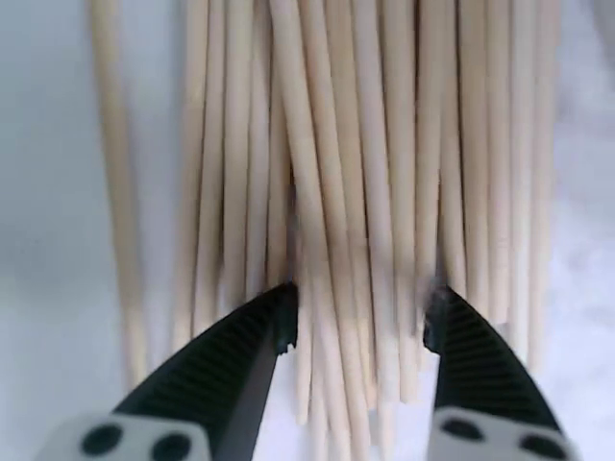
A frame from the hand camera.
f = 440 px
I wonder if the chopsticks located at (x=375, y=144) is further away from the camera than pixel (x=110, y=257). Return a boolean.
False
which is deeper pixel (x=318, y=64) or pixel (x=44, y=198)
Pixel (x=44, y=198).
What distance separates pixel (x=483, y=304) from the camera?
14.1 cm.
